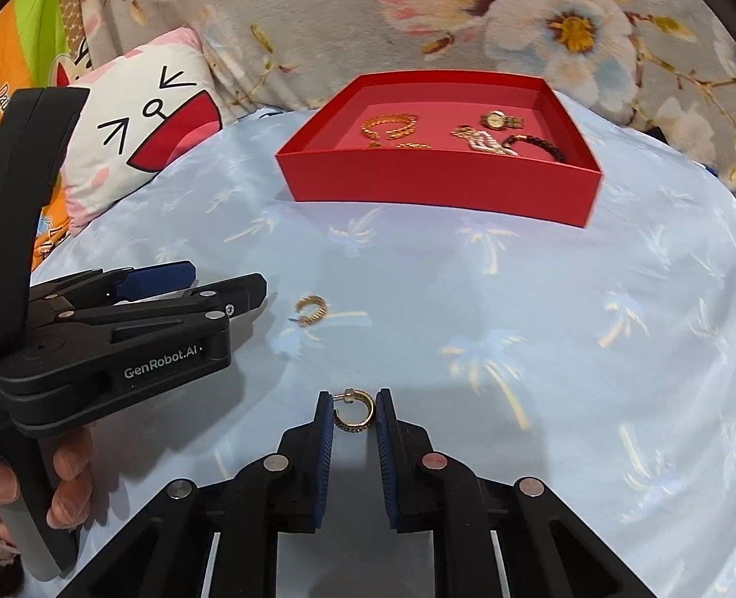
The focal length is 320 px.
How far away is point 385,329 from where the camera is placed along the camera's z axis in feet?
0.512

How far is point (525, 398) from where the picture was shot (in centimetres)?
12.1

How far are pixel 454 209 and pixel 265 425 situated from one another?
0.613 ft

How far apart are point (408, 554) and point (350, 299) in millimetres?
128

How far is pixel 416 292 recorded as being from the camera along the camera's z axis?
171 mm

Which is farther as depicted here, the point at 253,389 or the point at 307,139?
the point at 307,139

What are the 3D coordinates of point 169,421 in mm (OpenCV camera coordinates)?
(-101, 61, 130)

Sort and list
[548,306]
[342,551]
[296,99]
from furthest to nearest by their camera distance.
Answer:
[296,99] > [548,306] > [342,551]

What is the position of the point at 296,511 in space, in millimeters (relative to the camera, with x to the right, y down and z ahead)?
(-17, 49, 61)

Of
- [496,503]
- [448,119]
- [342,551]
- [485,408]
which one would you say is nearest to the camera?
[496,503]

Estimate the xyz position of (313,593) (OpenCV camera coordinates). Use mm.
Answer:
(-19, 104, 75)

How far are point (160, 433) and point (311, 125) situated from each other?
11.00 inches

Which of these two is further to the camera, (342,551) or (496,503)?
(342,551)

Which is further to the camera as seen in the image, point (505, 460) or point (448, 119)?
point (448, 119)

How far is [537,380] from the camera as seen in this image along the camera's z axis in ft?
0.410

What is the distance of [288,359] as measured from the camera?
0.150 meters

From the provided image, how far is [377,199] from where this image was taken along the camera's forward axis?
23.8cm

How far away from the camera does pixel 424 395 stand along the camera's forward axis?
0.129 meters

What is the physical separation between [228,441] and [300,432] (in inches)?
2.17

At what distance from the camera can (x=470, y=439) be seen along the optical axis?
0.369ft

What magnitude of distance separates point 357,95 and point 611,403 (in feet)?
1.355

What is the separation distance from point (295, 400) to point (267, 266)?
0.103 metres

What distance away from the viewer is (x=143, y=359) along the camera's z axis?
7.6 cm
